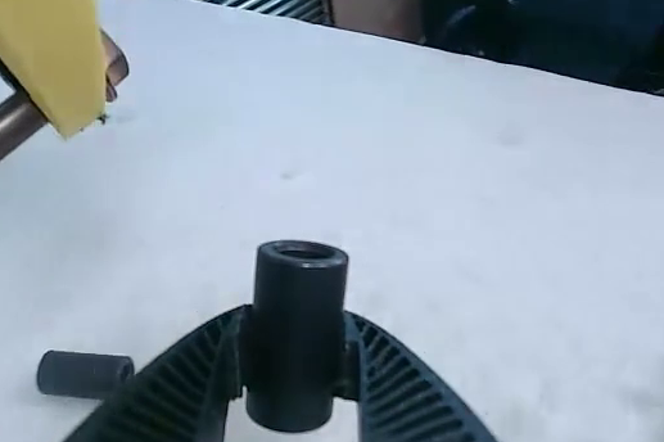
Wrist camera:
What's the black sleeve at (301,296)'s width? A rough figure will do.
Roughly 0.02 meters
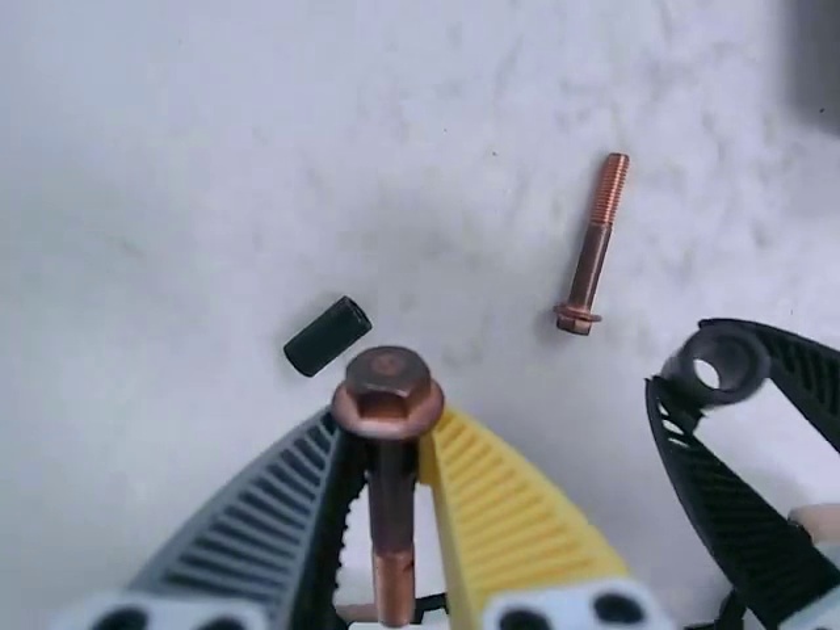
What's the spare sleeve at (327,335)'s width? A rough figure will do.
Roughly 0.02 meters
